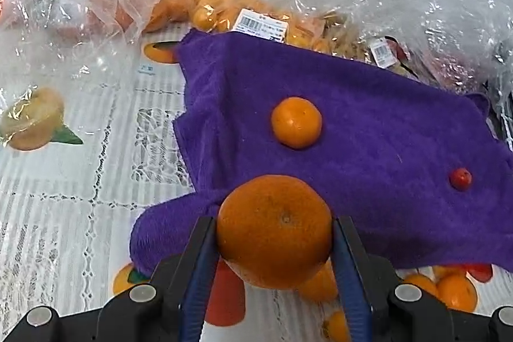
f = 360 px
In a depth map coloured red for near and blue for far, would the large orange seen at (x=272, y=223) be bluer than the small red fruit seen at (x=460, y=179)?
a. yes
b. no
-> b.
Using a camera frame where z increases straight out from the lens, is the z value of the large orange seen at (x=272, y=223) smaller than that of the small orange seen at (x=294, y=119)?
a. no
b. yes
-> b.
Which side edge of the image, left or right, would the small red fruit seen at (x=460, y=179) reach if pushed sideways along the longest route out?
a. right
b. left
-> b.
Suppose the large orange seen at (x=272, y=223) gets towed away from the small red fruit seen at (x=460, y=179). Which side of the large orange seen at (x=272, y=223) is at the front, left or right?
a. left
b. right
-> a.
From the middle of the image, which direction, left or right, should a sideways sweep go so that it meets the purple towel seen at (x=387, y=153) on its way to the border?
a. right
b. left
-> a.
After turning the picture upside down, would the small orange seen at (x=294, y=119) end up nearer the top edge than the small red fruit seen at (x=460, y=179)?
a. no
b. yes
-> a.
